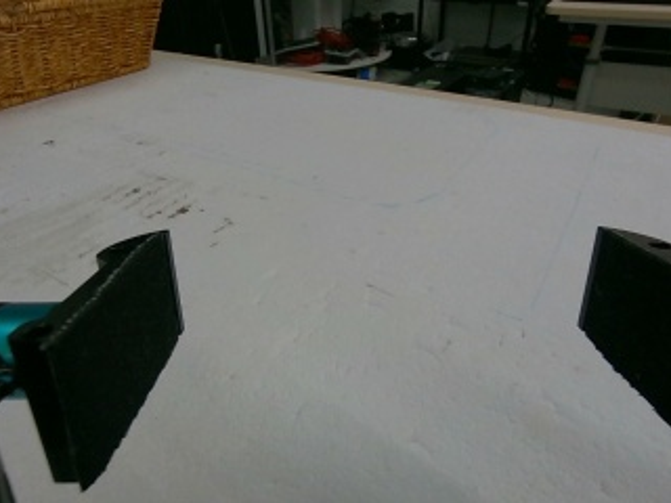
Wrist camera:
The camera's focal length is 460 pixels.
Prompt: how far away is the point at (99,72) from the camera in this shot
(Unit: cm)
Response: Approximately 49.9 cm

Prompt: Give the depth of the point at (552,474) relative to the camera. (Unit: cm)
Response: Approximately 13.1 cm

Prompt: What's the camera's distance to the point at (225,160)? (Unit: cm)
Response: Approximately 31.9 cm

